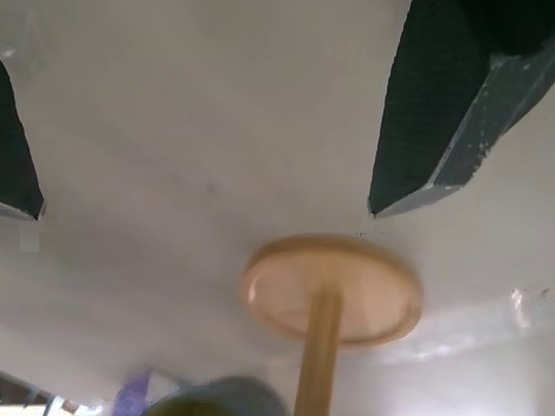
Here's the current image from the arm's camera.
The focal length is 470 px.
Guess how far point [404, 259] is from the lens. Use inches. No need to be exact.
11 inches
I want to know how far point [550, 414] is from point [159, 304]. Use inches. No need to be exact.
13 inches
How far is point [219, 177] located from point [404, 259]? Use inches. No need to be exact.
5 inches
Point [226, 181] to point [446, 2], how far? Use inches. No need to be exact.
7 inches
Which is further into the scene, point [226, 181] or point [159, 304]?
Point [159, 304]
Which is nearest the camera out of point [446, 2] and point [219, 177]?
Point [446, 2]
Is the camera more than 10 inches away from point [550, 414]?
Yes
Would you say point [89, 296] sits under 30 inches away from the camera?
Yes
